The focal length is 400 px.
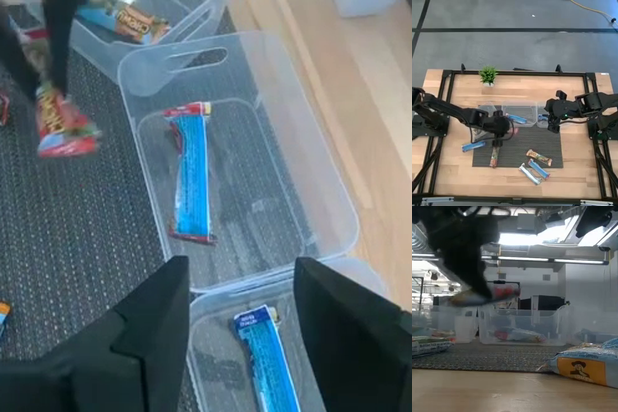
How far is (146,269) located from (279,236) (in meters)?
0.123

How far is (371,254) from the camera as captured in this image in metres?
0.377

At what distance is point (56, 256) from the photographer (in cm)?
33.5

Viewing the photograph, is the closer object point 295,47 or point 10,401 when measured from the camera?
point 10,401

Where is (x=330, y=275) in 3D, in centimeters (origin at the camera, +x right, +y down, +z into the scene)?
(2.8, 1.6, 9.2)

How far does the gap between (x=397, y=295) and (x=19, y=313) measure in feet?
1.068

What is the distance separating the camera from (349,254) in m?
0.374

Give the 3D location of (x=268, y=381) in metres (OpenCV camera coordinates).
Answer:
(0.047, 0.133, 0.306)

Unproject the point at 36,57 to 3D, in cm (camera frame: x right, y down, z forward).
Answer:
(-11.7, -10.2, 27.8)

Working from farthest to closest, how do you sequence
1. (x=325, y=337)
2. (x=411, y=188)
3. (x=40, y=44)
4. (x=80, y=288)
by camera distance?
(x=411, y=188) → (x=80, y=288) → (x=40, y=44) → (x=325, y=337)

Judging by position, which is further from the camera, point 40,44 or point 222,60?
point 222,60

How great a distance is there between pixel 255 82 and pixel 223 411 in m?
0.309

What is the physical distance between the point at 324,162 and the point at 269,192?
0.219 feet

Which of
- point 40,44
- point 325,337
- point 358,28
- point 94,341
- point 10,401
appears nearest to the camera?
point 10,401

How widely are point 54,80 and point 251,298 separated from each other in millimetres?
229

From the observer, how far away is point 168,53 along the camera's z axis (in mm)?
343

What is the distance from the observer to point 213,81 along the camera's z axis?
0.415m

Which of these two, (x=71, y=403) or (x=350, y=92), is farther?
(x=350, y=92)

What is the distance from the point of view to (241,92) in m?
0.415

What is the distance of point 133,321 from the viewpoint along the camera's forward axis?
0.069 meters

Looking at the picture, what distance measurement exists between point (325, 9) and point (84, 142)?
1.156 ft

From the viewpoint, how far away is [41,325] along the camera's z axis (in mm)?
315

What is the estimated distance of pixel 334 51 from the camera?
45.1 centimetres
